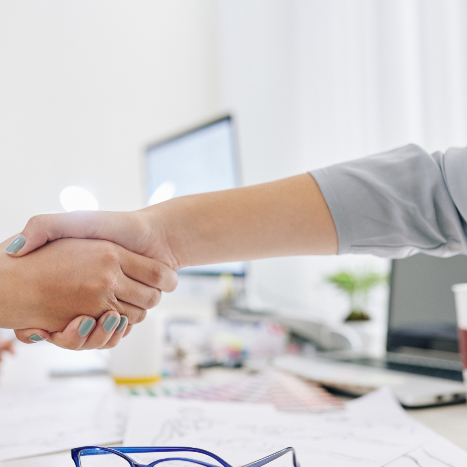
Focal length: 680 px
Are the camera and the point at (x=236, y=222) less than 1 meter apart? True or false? True
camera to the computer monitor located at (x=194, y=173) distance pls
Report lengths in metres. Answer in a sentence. As far as I can tell, the computer monitor located at (x=194, y=173) is 1.35 meters from the camera.
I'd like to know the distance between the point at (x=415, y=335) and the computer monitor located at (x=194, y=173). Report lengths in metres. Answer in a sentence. In the real scene, the point at (x=415, y=335) and the computer monitor located at (x=194, y=173) are separated by 0.54 meters, point to point.
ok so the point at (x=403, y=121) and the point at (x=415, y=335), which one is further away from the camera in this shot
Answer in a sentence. Measured from the camera, the farther of the point at (x=403, y=121) and the point at (x=415, y=335) is the point at (x=403, y=121).
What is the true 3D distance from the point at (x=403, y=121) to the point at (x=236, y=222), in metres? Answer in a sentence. The direct distance between the point at (x=403, y=121) and the point at (x=236, y=222) works out to 0.82 meters.
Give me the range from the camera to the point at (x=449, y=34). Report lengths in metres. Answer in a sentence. The distance between the lens and the point at (x=449, y=34) is 1.30 meters.
